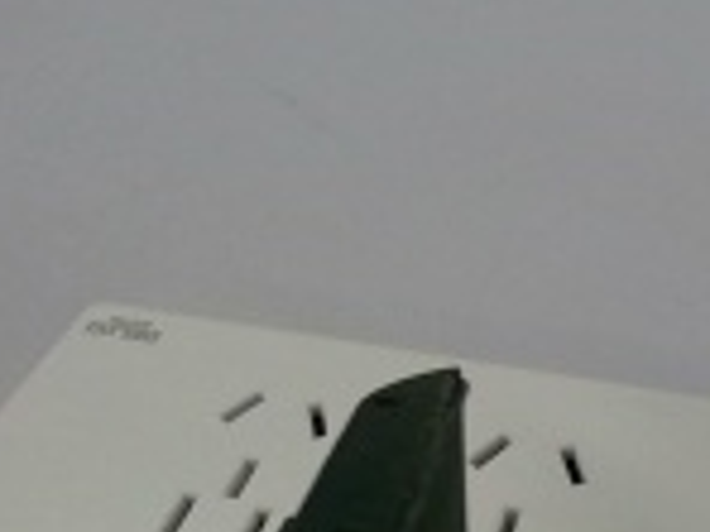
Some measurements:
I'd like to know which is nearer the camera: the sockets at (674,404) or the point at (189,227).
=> sockets at (674,404)
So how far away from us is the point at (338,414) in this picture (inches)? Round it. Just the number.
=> 7
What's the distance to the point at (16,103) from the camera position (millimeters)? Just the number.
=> 328
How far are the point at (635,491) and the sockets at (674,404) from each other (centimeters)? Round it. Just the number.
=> 2
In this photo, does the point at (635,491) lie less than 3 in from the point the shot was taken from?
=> no
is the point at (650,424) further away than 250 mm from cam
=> no
